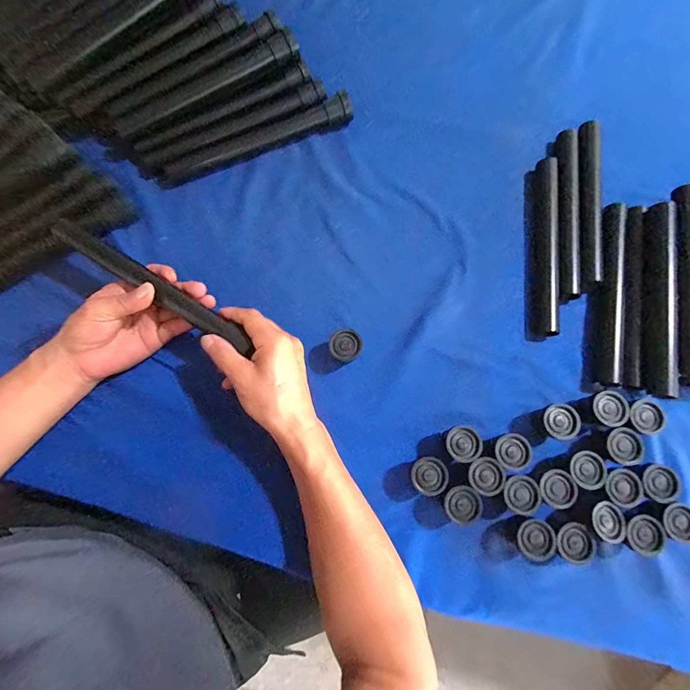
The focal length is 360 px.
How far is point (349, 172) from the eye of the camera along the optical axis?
0.463 meters

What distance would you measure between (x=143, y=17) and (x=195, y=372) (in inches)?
17.14

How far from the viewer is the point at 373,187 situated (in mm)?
459

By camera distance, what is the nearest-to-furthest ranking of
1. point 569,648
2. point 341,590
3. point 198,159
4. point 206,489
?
point 341,590 < point 206,489 < point 198,159 < point 569,648

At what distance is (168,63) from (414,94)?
320mm

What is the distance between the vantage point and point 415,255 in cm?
43.4

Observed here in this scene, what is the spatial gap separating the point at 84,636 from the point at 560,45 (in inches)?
33.88

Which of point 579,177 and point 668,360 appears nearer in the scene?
point 668,360

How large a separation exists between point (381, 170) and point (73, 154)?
1.236ft

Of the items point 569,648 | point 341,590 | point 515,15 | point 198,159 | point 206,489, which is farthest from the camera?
point 569,648

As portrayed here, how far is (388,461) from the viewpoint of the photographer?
382 millimetres

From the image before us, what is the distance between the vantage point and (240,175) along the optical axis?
0.456 meters

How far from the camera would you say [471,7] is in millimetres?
531

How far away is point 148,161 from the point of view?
1.455 feet

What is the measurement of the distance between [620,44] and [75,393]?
2.834 ft

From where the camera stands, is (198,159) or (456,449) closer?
(456,449)

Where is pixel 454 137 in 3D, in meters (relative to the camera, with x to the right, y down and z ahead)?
(0.149, -0.282, 0.484)

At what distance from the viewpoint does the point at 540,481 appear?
0.346m

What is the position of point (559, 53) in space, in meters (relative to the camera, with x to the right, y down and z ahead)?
(0.308, -0.419, 0.510)

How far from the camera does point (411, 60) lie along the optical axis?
498mm

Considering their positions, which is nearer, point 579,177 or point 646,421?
point 646,421

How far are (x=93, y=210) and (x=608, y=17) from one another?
0.770m

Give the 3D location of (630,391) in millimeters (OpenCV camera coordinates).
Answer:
(299, 48, 372)
